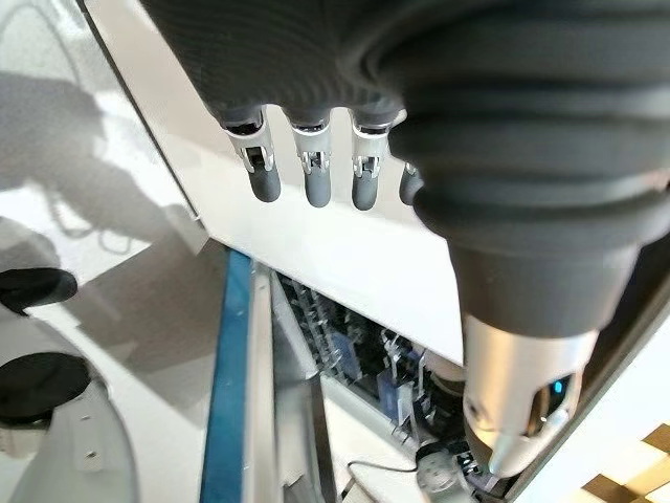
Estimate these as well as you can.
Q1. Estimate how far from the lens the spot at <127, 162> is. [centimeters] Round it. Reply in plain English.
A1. The depth of the spot at <127, 162> is 59 centimeters.

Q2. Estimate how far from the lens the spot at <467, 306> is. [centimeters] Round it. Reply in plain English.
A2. The depth of the spot at <467, 306> is 7 centimeters.

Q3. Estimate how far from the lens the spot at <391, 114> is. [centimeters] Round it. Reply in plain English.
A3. The depth of the spot at <391, 114> is 12 centimeters.

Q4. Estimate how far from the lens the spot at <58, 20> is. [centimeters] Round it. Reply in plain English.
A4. The depth of the spot at <58, 20> is 47 centimeters.

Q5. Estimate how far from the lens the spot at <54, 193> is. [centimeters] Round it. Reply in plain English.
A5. The depth of the spot at <54, 193> is 54 centimeters.

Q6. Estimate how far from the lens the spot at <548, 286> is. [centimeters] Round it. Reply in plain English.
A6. The depth of the spot at <548, 286> is 6 centimeters.

